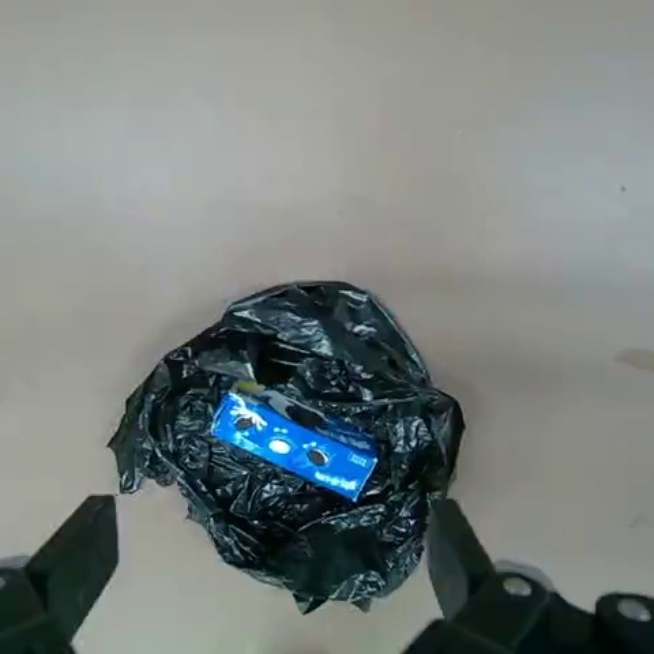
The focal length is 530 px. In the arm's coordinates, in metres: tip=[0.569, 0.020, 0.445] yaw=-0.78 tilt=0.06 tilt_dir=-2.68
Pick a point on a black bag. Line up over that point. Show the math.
Black bag: pixel (318, 341)
Going straight down, the gripper lands at: (308, 317)
Error right in the image ≈ 0.009 m
Error up in the image ≈ -0.022 m
Image right, in the arm's axes = (cos(yaw), sin(yaw)) = (cos(-0.78), sin(-0.78)) = (0.711, -0.703)
Image up, in the arm's axes = (-sin(yaw), cos(yaw)) = (0.703, 0.711)
Move = error right × image right + error up × image up = 0.009 × (0.711, -0.703) + (-0.022) × (0.703, 0.711) = (-0.009, -0.022) m
New position = tip + move = (0.569, 0.020) + (-0.009, -0.022) = (0.560, -0.002) m
Length of the move = √((-0.009)² + (-0.022)²) = 0.024 m
Already lined up (within 0.02 m)? 0.024 ≥ 0.02, so no
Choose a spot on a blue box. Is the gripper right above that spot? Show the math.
Blue box: pixel (326, 453)
Going straight down, the gripper lands at: (308, 317)
Error right in the image ≈ 0.017 m
Error up in the image ≈ -0.152 m
Image right, in the arm's axes = (cos(yaw), sin(yaw)) = (cos(-0.78), sin(-0.78)) = (0.711, -0.703)
Image up, in the arm's axes = (-sin(yaw), cos(yaw)) = (0.703, 0.711)
Move = error right × image right + error up × image up = 0.017 × (0.711, -0.703) + (-0.152) × (0.703, 0.711) = (-0.095, -0.120) m
New position = tip + move = (0.569, 0.020) + (-0.095, -0.120) = (0.474, -0.100) m
Length of the move = √((-0.095)² + (-0.120)²) = 0.153 m
Lined up (within 0.02 m)? 0.153 ≥ 0.02, so no
